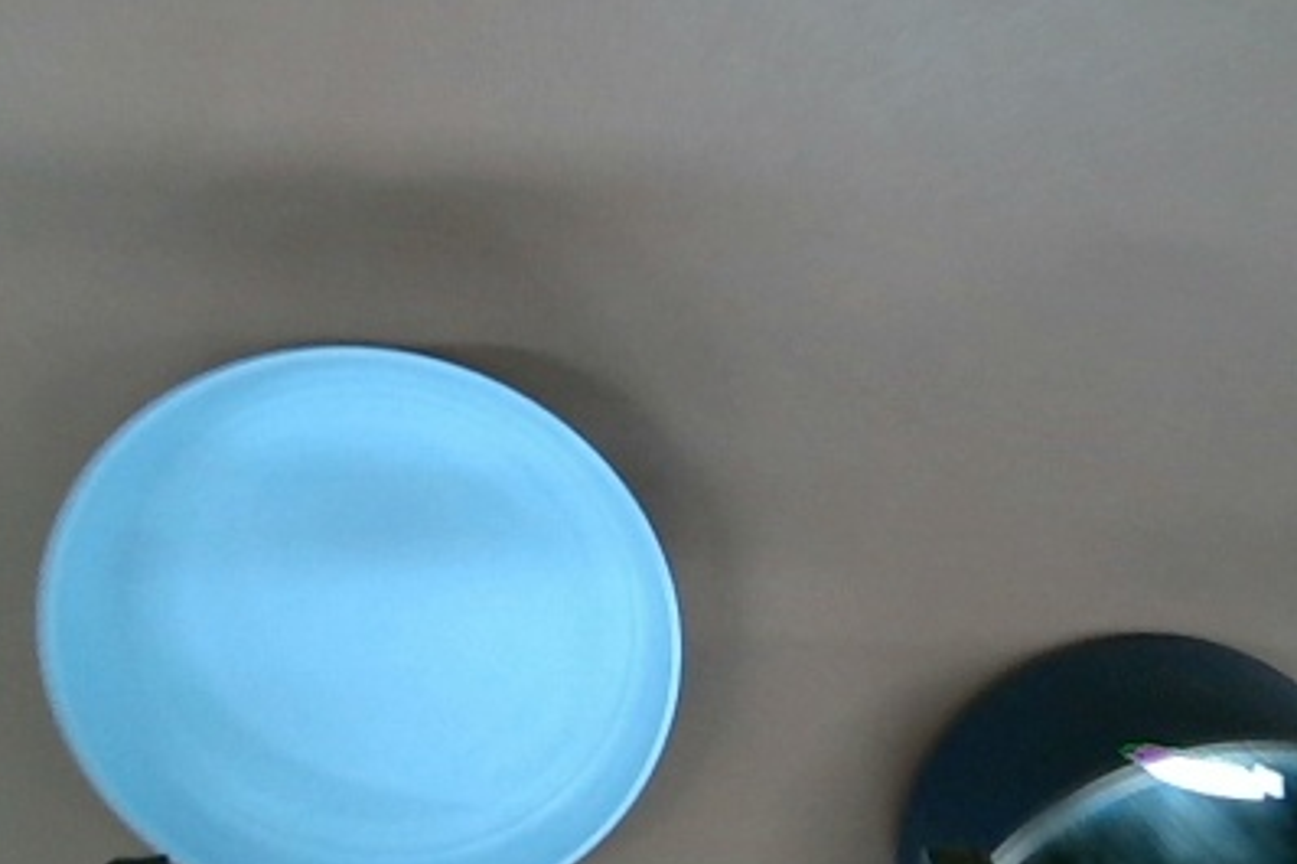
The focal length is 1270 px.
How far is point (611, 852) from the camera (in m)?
0.439
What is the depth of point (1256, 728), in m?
0.350
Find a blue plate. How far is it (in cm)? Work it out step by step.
Location: (360, 647)
Endpoints: (40, 635), (679, 635)
Size in pixels = 679 - 40 = 639 px
True size ≈ 20.1 cm
Distance = focal length · true size / size in pixels = 1270 · 20.1 / 639 = 39.9 cm
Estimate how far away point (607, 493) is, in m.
0.393
